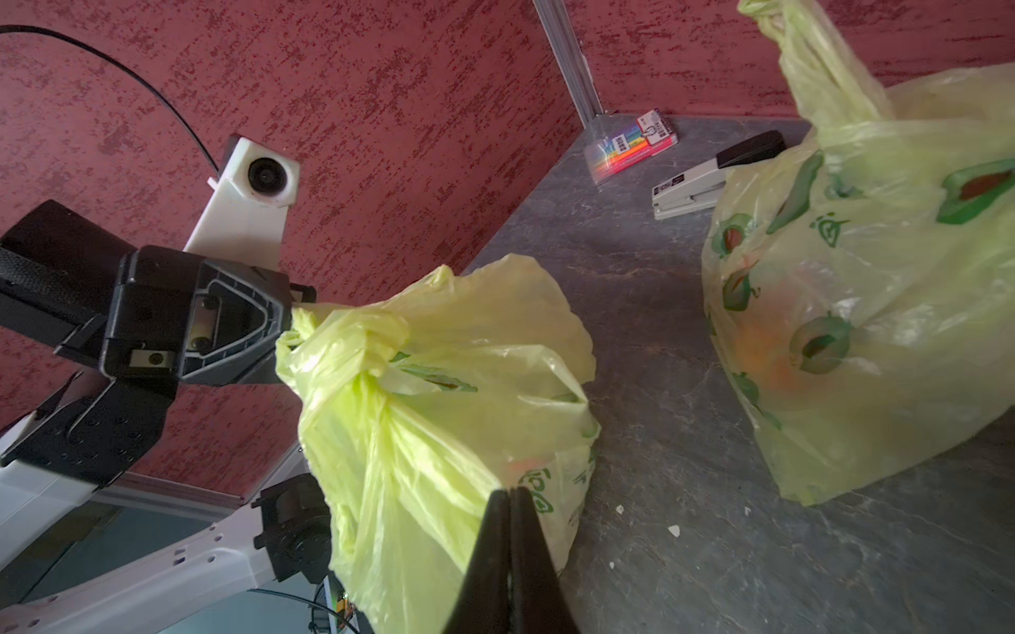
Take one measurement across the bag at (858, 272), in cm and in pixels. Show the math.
True size ≈ 23.4 cm
Endpoints: (858, 61), (858, 486)
Size in the image = 486 − 61 = 425 px
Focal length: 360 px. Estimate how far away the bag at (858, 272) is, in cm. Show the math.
Depth = focal length × true size / size in the image = 360 × 23.4 / 425 = 19.8 cm
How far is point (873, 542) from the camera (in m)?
0.247
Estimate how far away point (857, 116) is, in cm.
18.8
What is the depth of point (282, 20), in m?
0.461
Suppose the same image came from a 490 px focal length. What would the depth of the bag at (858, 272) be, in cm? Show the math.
Depth = focal length × true size / size in the image = 490 × 23.4 / 425 = 27.0 cm
